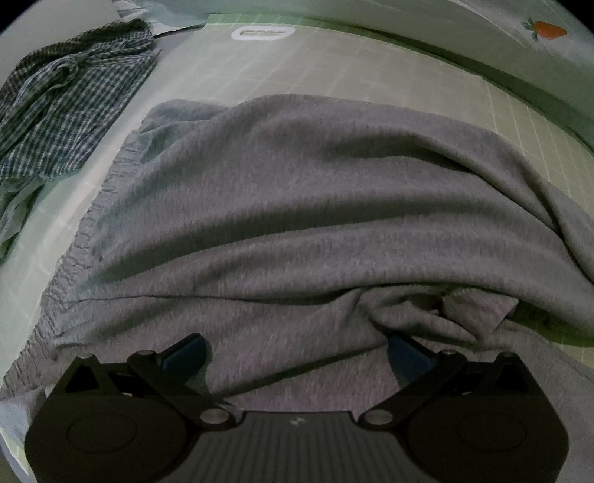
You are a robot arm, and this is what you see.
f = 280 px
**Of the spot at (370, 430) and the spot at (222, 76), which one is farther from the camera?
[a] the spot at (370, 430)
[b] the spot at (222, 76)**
[b] the spot at (222, 76)

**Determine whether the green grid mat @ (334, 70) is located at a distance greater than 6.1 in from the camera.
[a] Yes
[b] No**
[a] Yes

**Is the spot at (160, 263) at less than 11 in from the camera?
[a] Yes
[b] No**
[a] Yes

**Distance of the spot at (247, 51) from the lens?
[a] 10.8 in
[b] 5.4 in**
[a] 10.8 in

